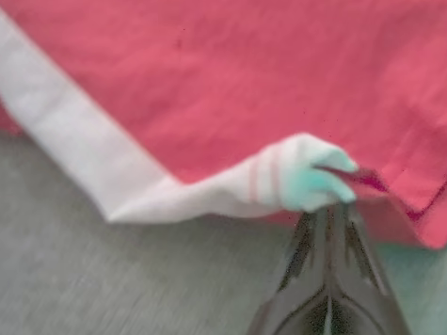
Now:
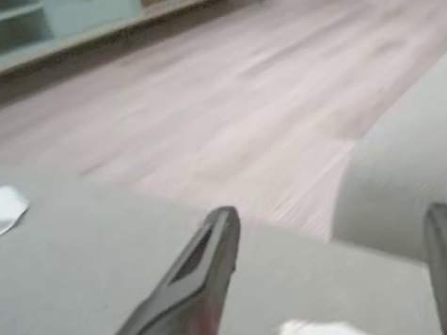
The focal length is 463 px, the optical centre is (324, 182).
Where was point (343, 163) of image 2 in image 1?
hidden
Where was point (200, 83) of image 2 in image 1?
out of view
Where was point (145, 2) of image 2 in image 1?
out of view
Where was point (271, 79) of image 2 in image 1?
out of view
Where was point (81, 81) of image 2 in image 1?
out of view
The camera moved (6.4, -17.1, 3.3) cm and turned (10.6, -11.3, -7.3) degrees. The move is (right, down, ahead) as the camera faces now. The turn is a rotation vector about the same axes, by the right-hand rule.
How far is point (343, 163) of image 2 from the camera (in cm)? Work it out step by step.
Same point in image 1: hidden, so can't triangulate
Depth ≈ 118.6 cm
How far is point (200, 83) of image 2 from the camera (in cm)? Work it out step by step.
Same point in image 1: out of view, so can't triangulate
Depth ≈ 183.7 cm
